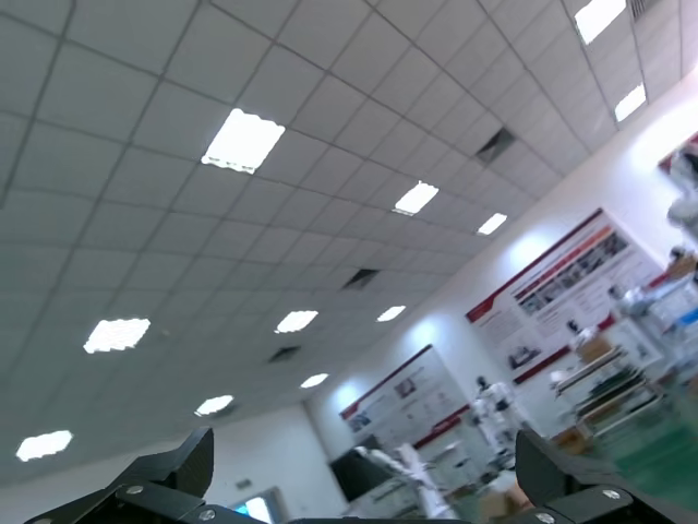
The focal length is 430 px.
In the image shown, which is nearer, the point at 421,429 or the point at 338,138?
the point at 338,138

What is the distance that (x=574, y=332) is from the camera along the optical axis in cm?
575.4

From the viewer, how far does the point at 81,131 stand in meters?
2.365

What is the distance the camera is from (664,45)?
4.404 meters

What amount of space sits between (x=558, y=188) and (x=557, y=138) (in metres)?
1.372

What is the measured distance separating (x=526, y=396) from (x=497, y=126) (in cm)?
387.5

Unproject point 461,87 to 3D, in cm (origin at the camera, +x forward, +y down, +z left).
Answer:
(350.6, -145.2, -91.1)

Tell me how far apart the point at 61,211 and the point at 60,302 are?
1.018 meters

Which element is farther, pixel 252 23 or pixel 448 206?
pixel 448 206

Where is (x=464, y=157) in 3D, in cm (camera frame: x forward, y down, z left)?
(434.1, -108.1, -114.7)

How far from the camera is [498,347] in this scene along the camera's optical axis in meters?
6.373

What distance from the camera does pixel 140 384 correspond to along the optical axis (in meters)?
4.916

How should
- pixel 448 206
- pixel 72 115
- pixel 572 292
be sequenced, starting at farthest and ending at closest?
pixel 572 292
pixel 448 206
pixel 72 115

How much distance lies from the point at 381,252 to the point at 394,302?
1.573 metres

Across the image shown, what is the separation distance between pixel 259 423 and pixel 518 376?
4521mm

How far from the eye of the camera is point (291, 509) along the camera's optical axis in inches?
271.29

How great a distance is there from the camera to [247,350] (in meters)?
5.471

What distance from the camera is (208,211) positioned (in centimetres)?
330.8

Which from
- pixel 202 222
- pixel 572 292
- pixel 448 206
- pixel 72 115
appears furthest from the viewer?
pixel 572 292

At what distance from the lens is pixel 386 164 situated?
151.60 inches

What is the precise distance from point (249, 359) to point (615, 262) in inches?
196.74

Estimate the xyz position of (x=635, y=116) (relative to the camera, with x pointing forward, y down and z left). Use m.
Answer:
(5.359, -1.874, -3.602)

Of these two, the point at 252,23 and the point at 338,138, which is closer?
the point at 252,23
